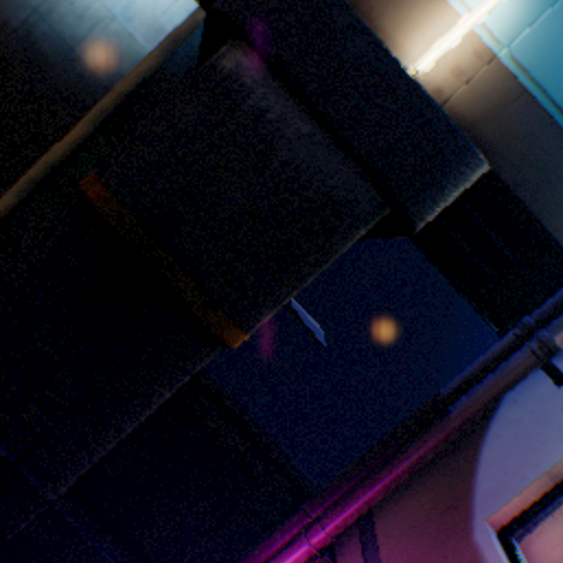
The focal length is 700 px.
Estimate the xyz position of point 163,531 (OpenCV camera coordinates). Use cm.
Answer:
(-394, 810, 2404)

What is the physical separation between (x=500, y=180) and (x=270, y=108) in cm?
364

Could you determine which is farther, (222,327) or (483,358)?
(222,327)

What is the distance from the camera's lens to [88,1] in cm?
1823

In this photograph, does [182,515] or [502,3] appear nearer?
[502,3]

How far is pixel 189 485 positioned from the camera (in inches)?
932

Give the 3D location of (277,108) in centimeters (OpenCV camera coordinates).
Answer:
(-6, -242, 946)

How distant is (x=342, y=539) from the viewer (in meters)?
6.67

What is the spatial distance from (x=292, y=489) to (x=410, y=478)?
17.6m

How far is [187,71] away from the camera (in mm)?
20701

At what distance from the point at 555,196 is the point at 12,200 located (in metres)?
16.0

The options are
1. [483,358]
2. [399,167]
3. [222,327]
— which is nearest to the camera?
[483,358]

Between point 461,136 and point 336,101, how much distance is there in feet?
5.75

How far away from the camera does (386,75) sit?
9.25 metres

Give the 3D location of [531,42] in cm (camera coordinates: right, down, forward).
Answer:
(358, -346, 985)

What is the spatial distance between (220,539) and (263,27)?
62.7 feet

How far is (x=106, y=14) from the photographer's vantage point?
60.0ft

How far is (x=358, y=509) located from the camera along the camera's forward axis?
20.8 feet

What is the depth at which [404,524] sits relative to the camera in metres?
6.11

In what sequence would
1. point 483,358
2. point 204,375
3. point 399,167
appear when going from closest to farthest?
1. point 483,358
2. point 399,167
3. point 204,375

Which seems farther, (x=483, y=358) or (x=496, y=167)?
(x=496, y=167)

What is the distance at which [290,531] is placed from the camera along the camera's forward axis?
6.84m

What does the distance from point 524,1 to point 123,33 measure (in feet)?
39.3
